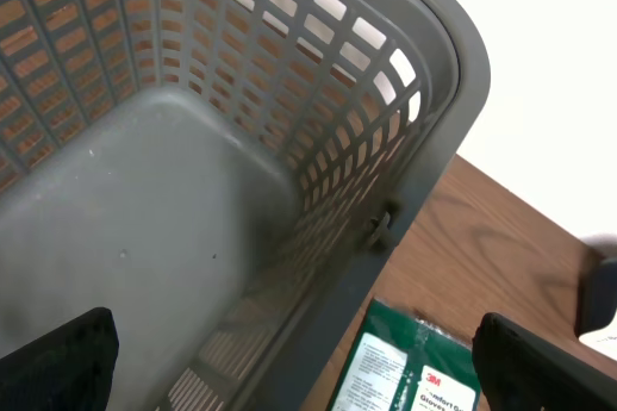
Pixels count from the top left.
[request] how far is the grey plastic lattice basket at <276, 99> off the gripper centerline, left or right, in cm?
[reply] Left: 2 cm
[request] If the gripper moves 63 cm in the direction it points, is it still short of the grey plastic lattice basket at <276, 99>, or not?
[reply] No
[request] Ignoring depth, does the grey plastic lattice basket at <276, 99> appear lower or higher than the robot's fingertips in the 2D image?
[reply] Higher
